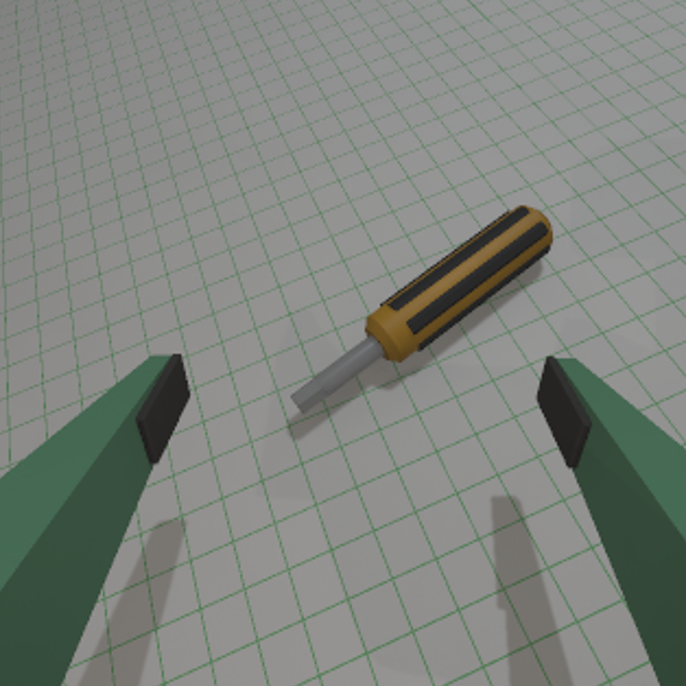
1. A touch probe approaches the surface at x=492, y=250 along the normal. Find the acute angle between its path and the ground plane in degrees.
82°
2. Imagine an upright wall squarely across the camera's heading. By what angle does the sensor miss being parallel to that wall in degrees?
63°
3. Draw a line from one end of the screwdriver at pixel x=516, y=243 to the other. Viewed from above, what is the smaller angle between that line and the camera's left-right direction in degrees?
36°
